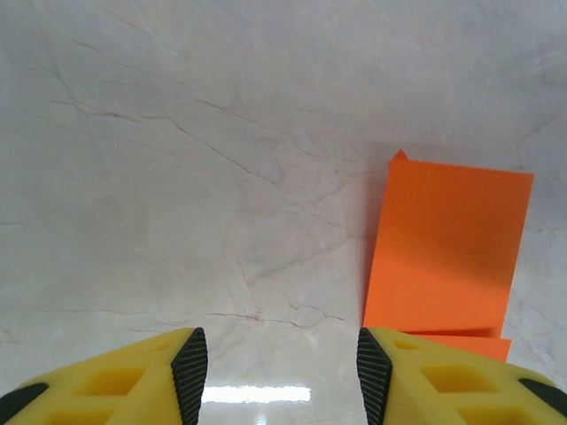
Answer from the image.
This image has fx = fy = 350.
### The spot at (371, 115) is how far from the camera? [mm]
around 204 mm

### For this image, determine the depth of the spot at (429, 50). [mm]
around 226 mm

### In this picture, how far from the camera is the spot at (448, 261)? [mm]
around 198 mm

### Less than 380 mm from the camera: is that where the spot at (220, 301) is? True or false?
true

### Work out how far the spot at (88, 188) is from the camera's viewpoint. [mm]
around 141 mm

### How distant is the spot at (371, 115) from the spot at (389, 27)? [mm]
around 59 mm

